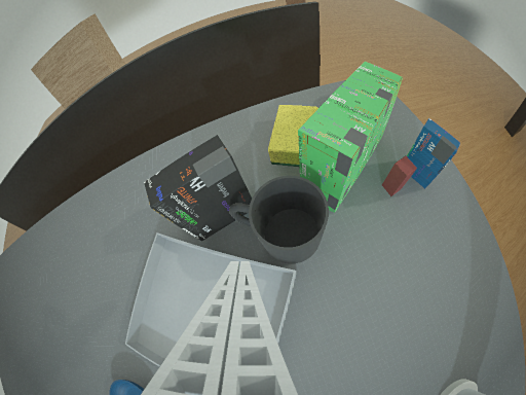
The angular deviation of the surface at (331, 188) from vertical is 0°.
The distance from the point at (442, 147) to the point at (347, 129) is 159 millimetres.
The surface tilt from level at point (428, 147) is 90°.
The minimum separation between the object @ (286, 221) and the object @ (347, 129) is 22 millimetres.
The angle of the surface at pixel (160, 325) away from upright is 90°.
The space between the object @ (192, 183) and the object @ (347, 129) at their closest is 72 millimetres.
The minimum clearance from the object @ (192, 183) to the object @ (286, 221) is 9 millimetres.
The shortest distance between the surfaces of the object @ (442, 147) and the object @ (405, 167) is 29 millimetres.
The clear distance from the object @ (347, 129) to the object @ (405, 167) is 40 millimetres.
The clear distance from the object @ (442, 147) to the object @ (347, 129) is 54 millimetres.
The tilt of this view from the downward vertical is 27°.
